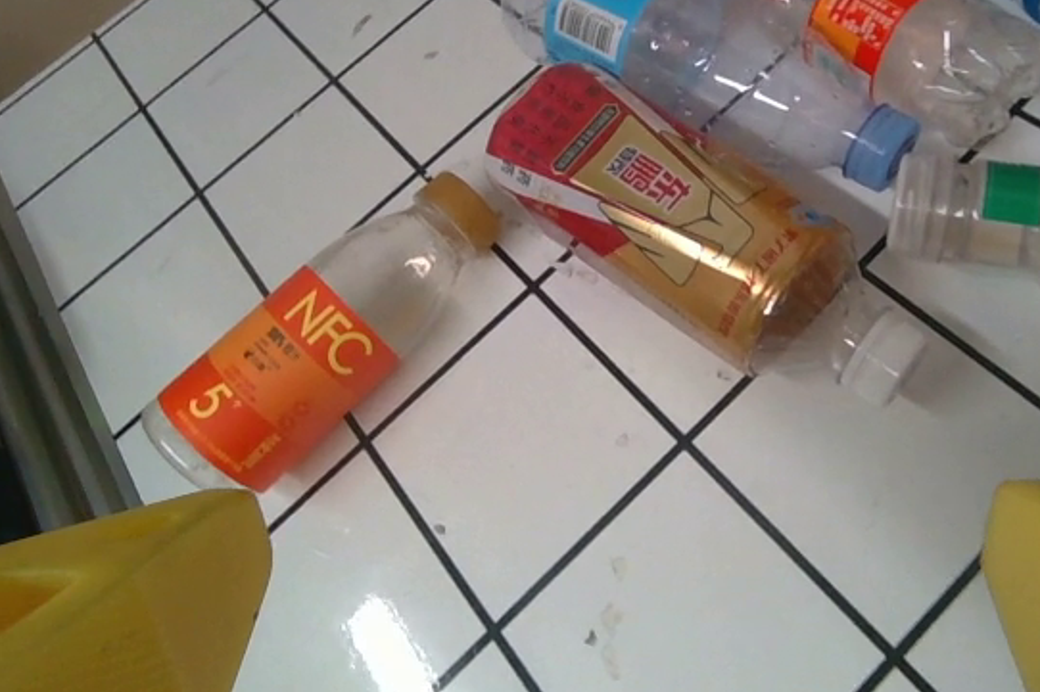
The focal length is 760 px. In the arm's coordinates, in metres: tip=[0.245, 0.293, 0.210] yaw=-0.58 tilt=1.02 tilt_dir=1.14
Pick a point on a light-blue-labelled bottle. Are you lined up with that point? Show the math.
Light-blue-labelled bottle: at (716, 56)
Where the gripper would land if it went straight down: (763, 637)
Error right in the picture ≈ 0.009 m (measured parallel to the ground, though from here the point appears left of the landing spot)
Error up in the picture ≈ 0.208 m
Picture right, in the arm's axes = (cos(yaw), sin(yaw)) = (cos(-0.58), sin(-0.58)) = (0.836, -0.548)
Picture up, in the arm's axes = (-sin(yaw), cos(yaw)) = (0.548, 0.836)
Move = error right × picture right + error up × picture up = 0.009 × (0.836, -0.548) + 0.208 × (0.548, 0.836) = (0.122, 0.169) m
Goal = tip + move = (0.245, 0.293) + (0.122, 0.169) = (0.367, 0.462) m
Distance to move = √(0.122² + 0.169²) = 0.208 m
Lined up (within 0.02 m)? 0.208 ≥ 0.02, so no
